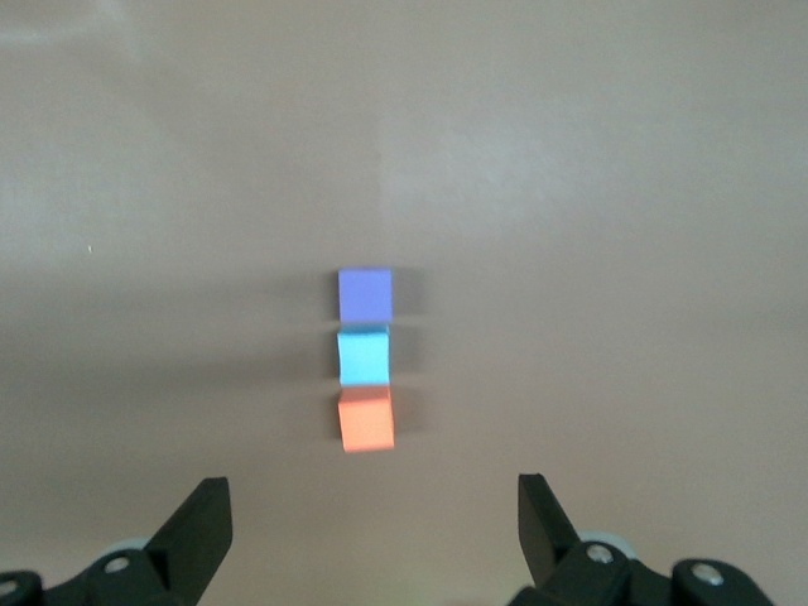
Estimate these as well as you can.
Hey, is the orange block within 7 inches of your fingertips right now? No
